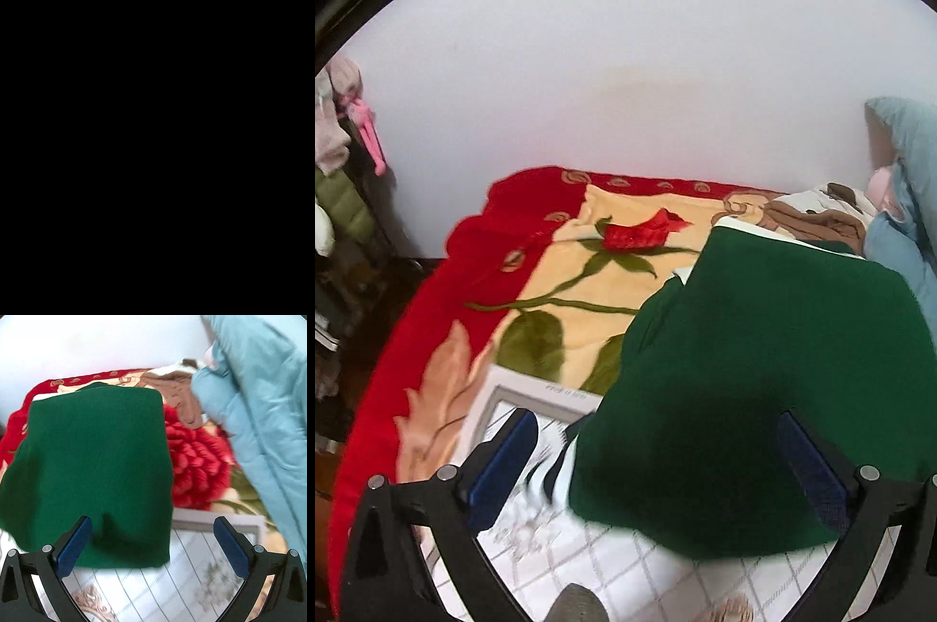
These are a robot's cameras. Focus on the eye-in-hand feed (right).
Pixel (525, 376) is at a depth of 448 mm.
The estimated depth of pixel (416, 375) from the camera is 461 mm.
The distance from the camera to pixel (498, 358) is 470 mm.
